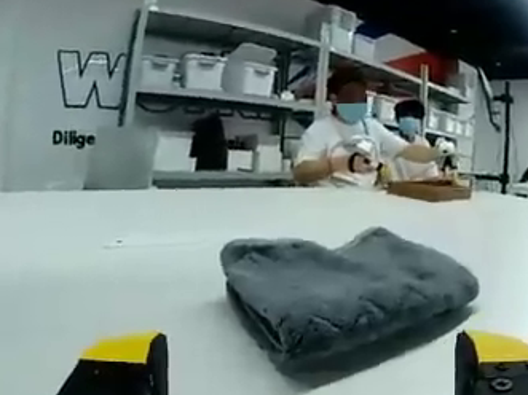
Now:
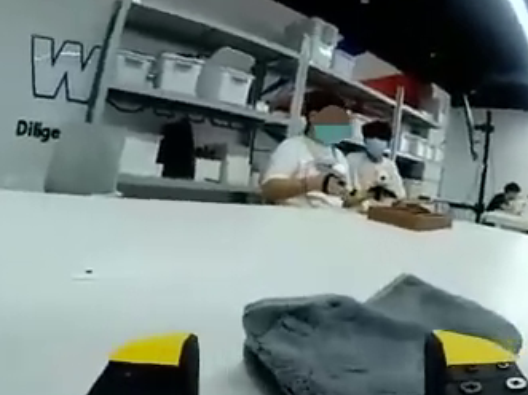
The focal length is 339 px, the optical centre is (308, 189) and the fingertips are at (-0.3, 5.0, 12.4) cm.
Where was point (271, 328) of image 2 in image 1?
[240, 260]
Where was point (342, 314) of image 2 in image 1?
[304, 254]
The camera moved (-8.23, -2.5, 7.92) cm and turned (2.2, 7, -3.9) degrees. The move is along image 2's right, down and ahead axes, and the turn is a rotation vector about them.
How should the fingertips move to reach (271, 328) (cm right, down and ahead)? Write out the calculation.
Match in image 1: (240, 260)
Lens distortion: small
With the camera's turn undone = (240, 260) rotated by (-2.2, -7, 3.9) degrees = (189, 270)
Disparity in x = 189 - 271 = -82 px
Pixels from centre = 189 - 308 = -119 px
Depth = (focal length · move right - pixels from centre · move ahead) / disparity = (339 · (-8.23) - (-119) · 7.92) / (-82) = (-2789.97 - (-942.48)) / (-82) = -1847.49 / (-82) = 22.5 cm
Right of the camera ≈ -2.6 cm
Down from the camera ≈ 9.9 cm
Offset = (right, down, depth) - fingertips = (-2.6, 9.9, 22.5) - (-0.3, 5.0, 12.4) = (-2.3, 4.9, 10.1) cm
If I closed now, would that point be between the fingertips? no
